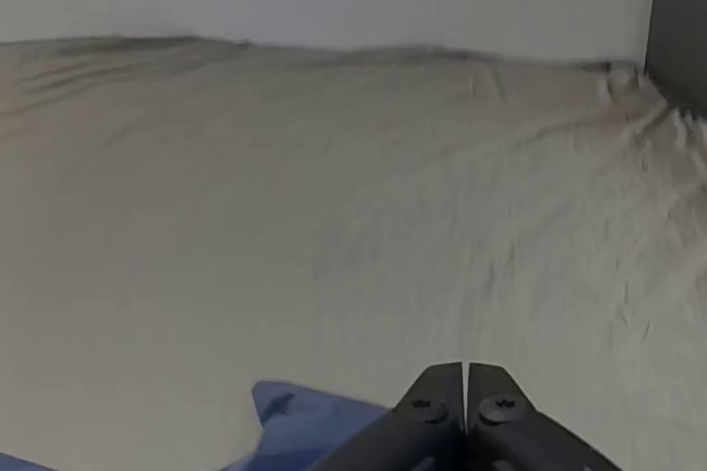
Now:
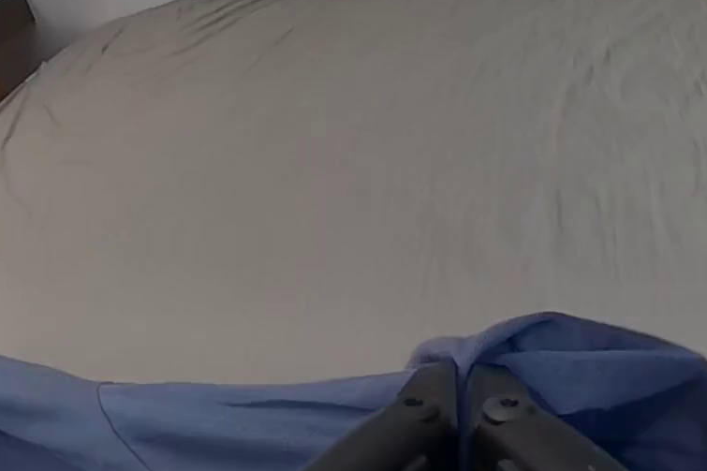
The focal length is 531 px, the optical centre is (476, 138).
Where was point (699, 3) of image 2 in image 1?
[613, 191]
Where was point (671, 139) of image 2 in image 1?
[597, 394]
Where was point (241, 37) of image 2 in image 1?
[74, 118]
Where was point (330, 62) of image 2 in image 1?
[166, 188]
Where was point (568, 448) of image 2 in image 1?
on the gripper
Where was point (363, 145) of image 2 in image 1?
[192, 339]
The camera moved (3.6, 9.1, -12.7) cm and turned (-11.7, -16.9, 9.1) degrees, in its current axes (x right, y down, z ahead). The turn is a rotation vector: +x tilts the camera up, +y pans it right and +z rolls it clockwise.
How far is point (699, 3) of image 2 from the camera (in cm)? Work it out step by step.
Match in image 1: (613, 191)
Lens distortion: too large to triangulate
Estimated depth ≈ 69.8 cm
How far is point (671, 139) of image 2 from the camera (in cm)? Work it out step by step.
Match in image 1: (597, 394)
Lens distortion: too large to triangulate
Estimated depth ≈ 46.4 cm
